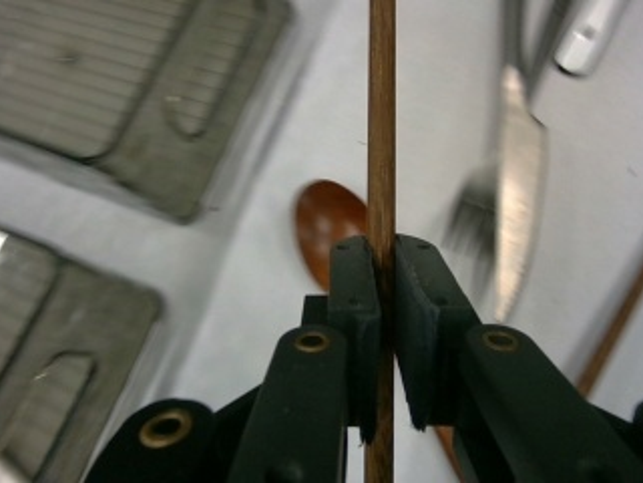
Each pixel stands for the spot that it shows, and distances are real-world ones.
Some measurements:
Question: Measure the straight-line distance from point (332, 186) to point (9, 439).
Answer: 6.3 inches

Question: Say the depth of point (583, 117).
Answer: 8.5 inches

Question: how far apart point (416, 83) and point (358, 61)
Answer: 1.4 inches

